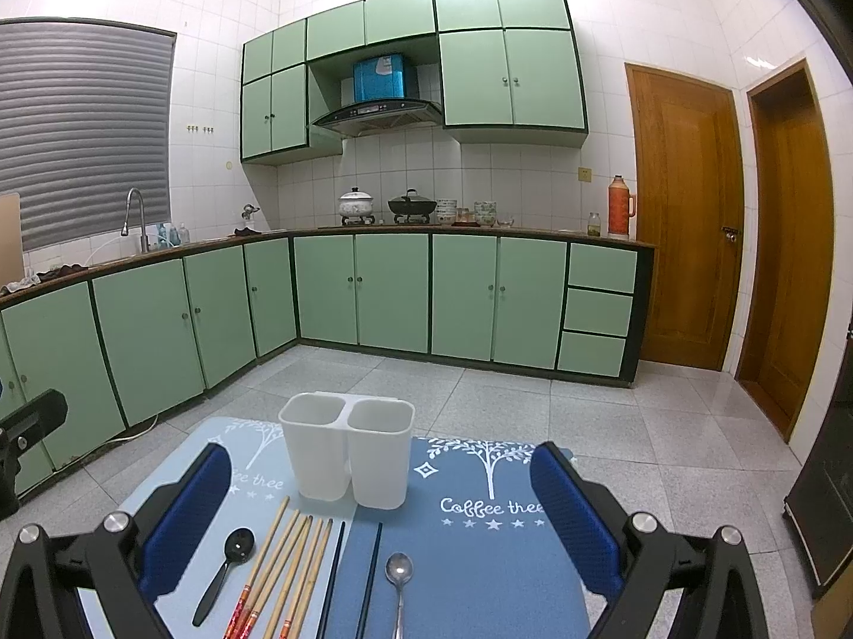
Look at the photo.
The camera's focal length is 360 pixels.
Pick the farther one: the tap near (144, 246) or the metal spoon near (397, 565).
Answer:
The tap, I'd say.
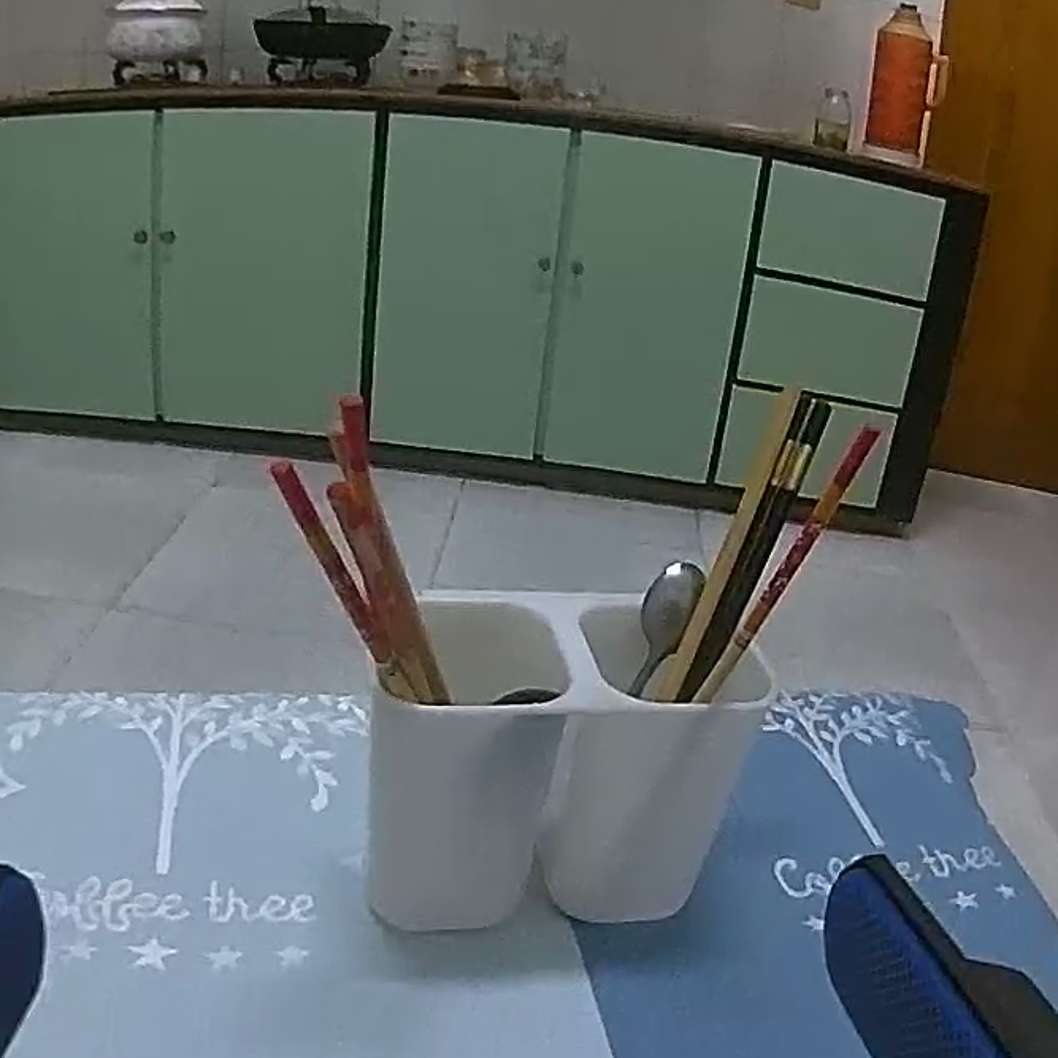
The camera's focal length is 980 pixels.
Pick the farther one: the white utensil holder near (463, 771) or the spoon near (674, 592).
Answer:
The spoon, I'd say.
